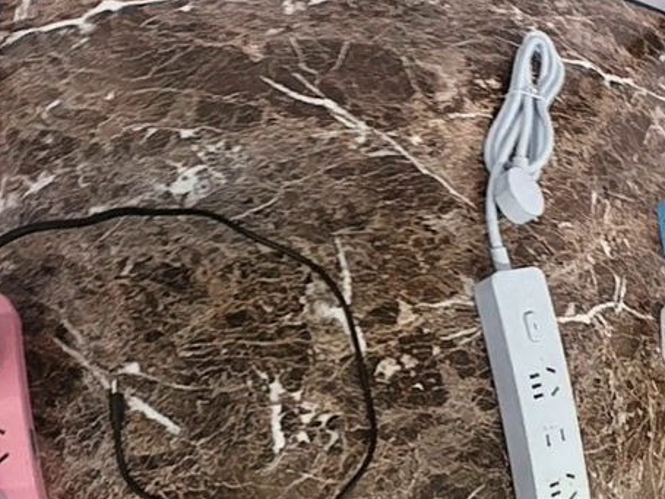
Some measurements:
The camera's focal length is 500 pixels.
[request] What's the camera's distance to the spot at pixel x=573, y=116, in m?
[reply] Somewhere near 0.413 meters.
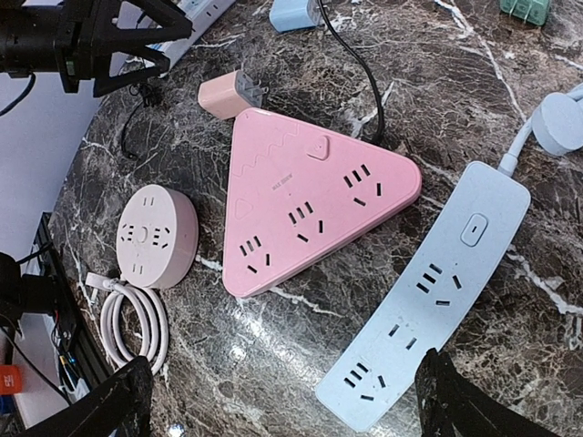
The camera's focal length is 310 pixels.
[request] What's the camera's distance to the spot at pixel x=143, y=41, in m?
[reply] Somewhere near 0.181 meters.
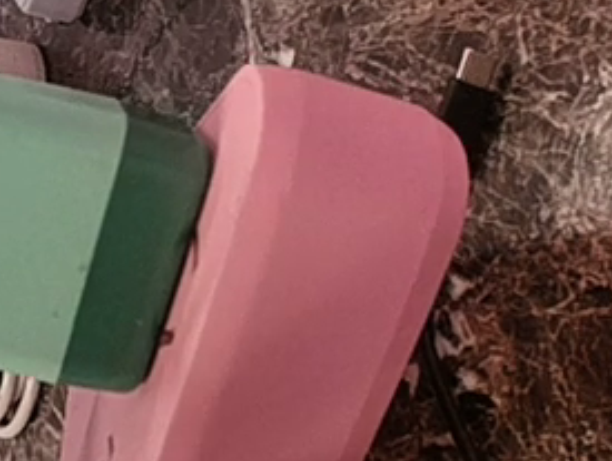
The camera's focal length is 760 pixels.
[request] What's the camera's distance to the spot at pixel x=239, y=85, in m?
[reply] Somewhere near 0.099 meters.
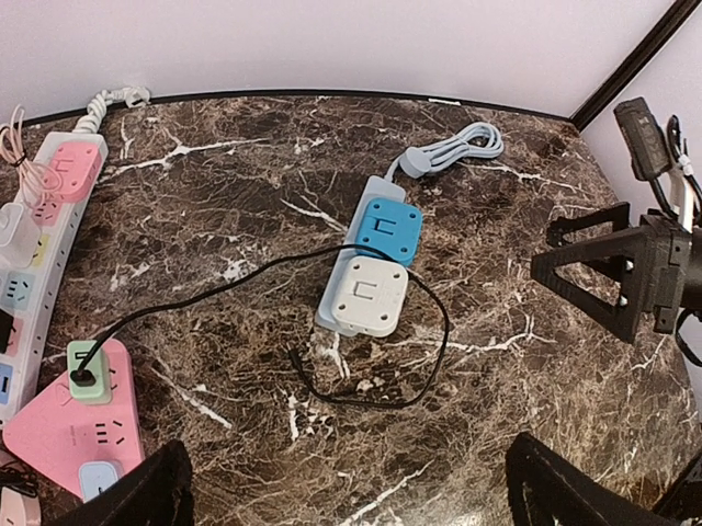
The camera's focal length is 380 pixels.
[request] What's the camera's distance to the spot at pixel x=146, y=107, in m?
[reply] Somewhere near 0.398 meters.
